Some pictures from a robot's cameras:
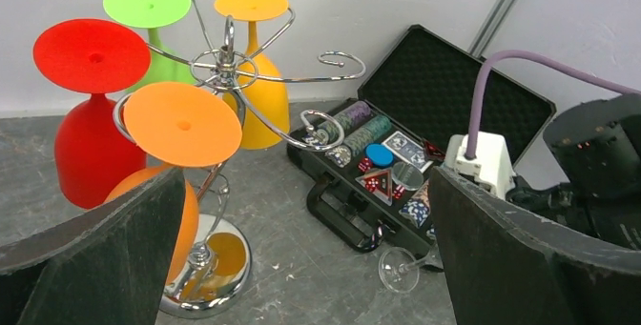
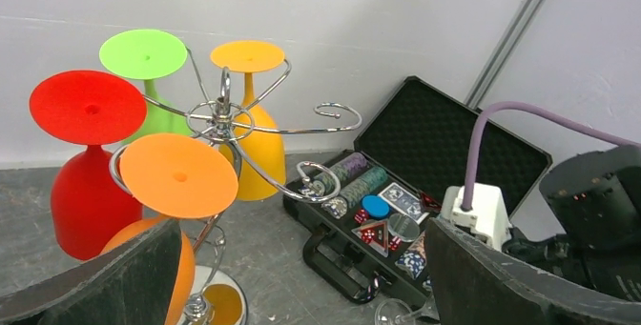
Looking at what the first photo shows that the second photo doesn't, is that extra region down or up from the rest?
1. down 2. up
1
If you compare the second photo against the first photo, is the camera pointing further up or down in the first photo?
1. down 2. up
1
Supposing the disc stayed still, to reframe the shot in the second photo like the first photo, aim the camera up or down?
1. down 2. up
1
